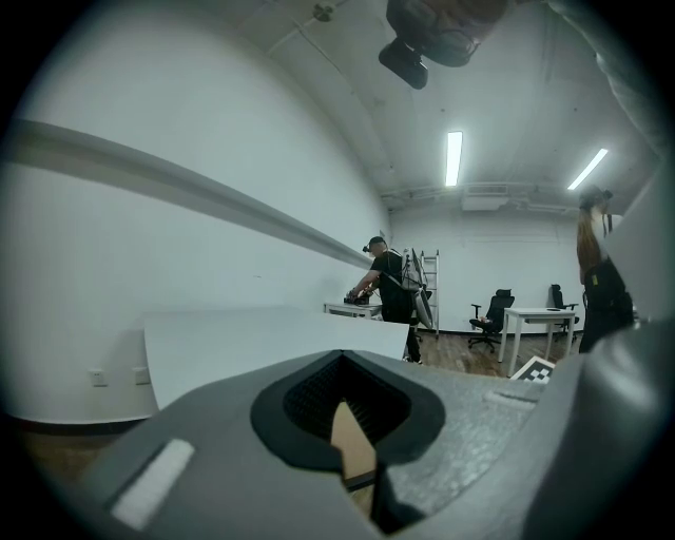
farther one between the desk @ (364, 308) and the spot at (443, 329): spot at (443, 329)
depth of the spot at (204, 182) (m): 0.67
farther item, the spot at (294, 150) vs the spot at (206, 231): spot at (294, 150)
